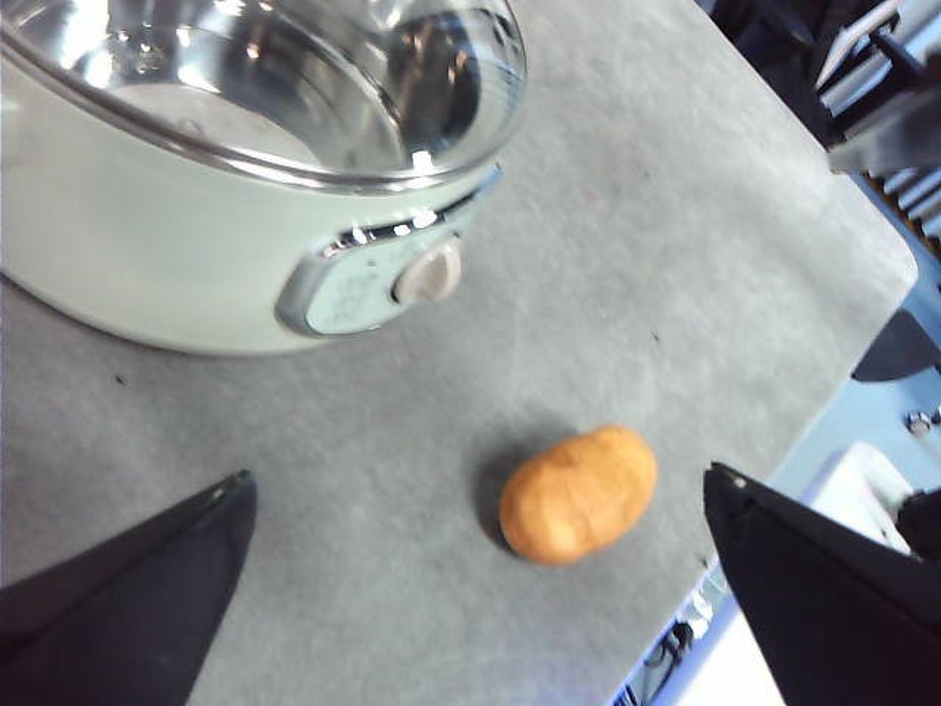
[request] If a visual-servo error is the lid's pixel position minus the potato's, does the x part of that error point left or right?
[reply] Left
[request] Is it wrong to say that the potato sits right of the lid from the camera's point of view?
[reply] No
